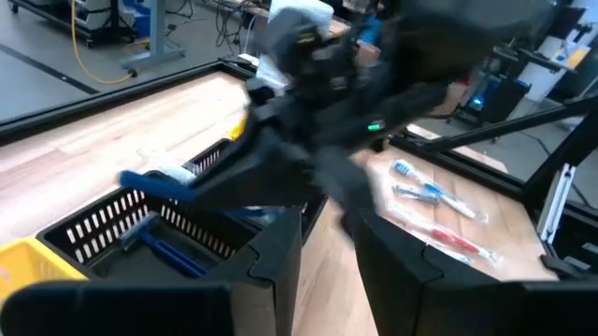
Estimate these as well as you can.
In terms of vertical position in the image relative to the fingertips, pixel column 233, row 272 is further down.
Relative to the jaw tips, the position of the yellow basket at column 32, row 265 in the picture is lower.
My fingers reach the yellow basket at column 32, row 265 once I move 20.4 cm left, 8.2 cm down and 8.2 cm forward.
